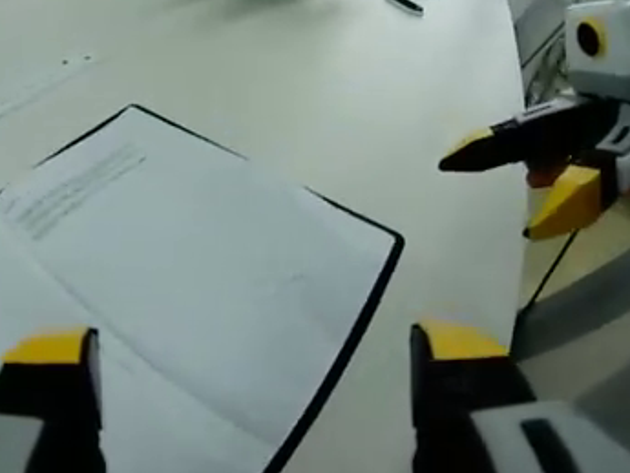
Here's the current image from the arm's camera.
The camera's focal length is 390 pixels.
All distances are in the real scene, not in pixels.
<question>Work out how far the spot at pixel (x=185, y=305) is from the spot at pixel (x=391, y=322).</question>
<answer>Roughly 148 millimetres</answer>
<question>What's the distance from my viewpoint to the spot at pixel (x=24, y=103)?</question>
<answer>Roughly 347 millimetres</answer>
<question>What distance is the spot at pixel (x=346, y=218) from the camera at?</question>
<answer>Roughly 321 millimetres</answer>
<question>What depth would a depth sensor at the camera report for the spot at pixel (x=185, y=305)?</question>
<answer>Roughly 245 millimetres</answer>
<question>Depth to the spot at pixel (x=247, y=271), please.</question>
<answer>Roughly 272 millimetres</answer>
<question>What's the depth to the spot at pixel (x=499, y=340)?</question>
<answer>Roughly 286 millimetres</answer>
